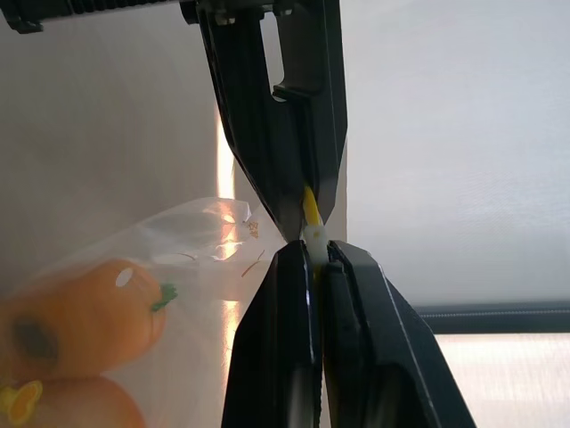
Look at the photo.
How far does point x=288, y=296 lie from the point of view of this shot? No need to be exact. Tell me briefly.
Point x=288, y=296 has a depth from the camera of 3 in.
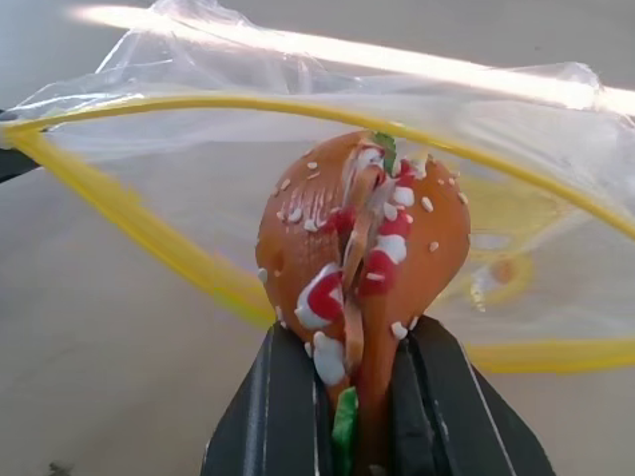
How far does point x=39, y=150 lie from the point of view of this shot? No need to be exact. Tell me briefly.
Point x=39, y=150 has a depth from the camera of 5 in.
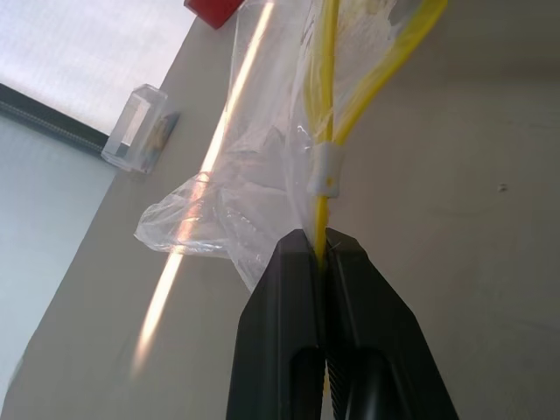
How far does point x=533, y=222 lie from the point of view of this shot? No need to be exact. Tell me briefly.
Point x=533, y=222 has a depth from the camera of 4 in.
